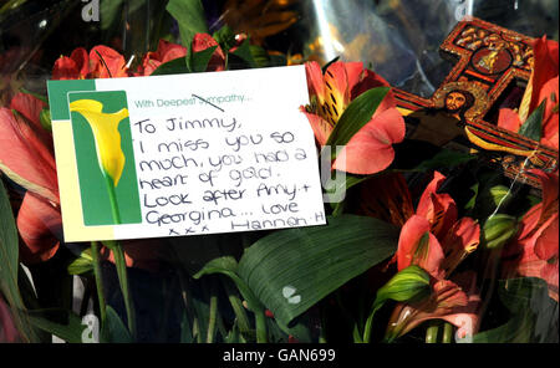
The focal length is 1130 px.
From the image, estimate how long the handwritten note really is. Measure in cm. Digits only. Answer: 10.1
